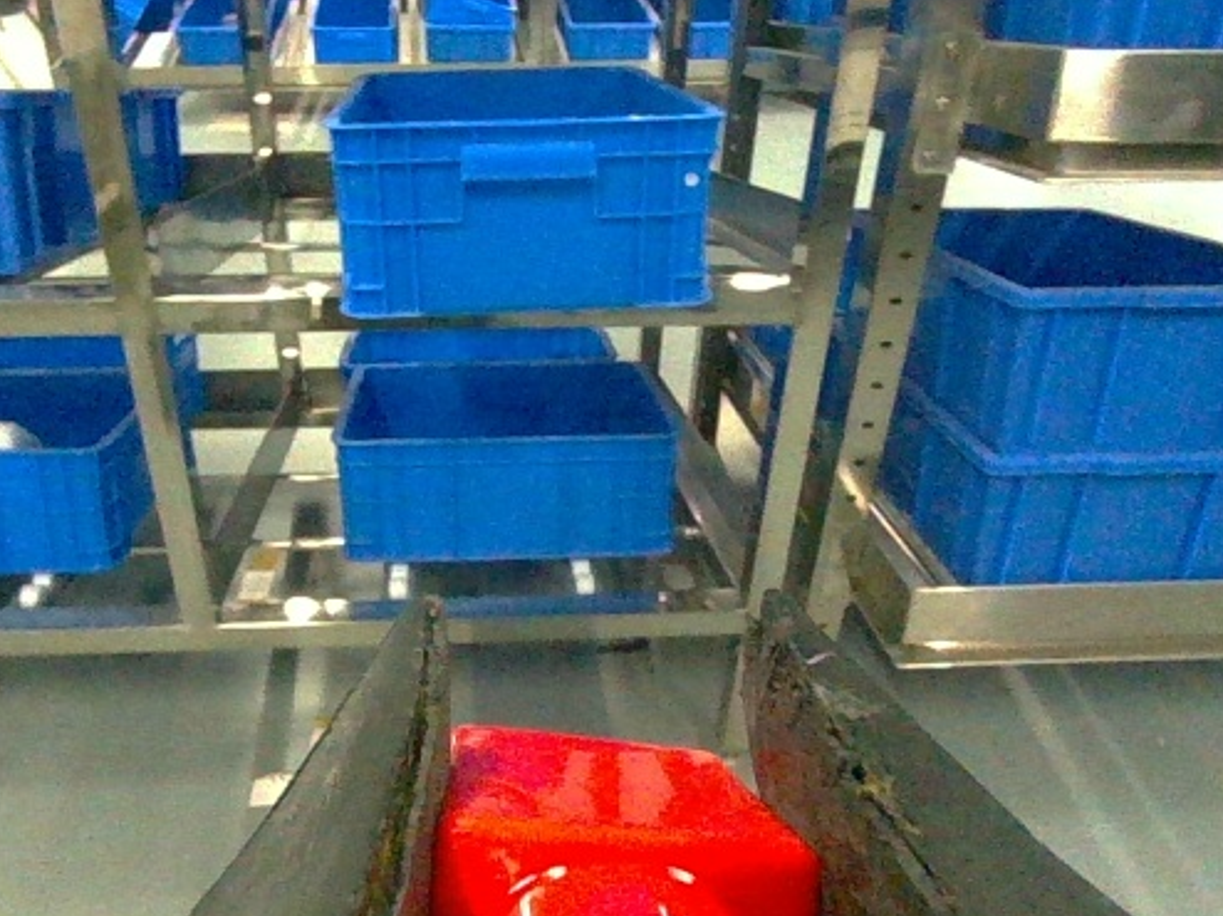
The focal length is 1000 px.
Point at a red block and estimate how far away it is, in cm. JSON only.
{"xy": [585, 852], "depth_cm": 7.8}
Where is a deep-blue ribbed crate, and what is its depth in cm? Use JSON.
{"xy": [58, 511], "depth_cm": 118.8}
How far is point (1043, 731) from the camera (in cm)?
133.9
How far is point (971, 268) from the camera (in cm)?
101.9
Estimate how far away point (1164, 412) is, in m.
0.985
